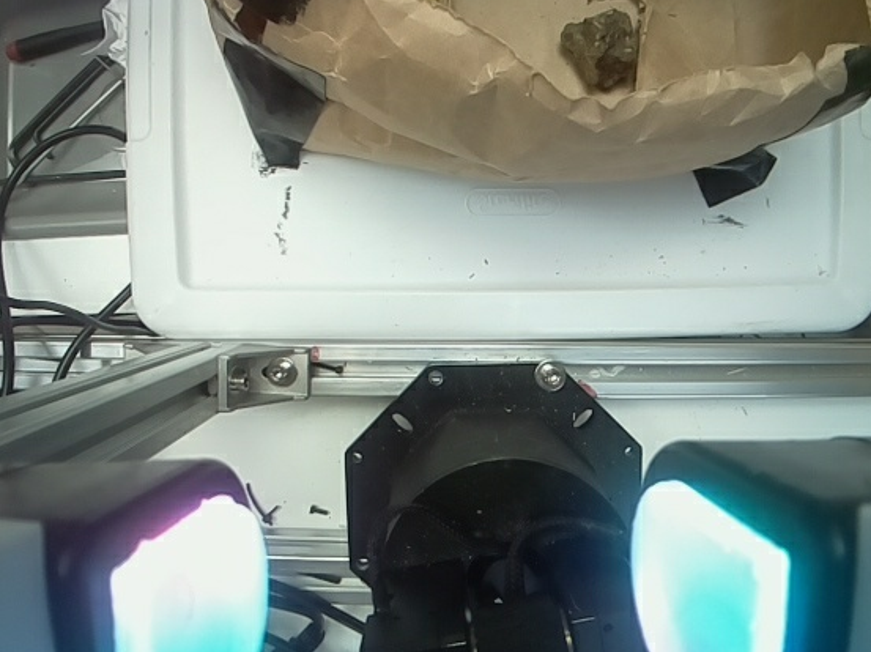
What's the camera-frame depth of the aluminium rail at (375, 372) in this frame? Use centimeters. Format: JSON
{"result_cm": 28.0}
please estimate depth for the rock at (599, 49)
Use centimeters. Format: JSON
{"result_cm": 25.8}
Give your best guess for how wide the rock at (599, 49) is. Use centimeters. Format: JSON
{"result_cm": 3.5}
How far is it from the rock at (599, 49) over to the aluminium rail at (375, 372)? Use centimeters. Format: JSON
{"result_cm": 20.3}
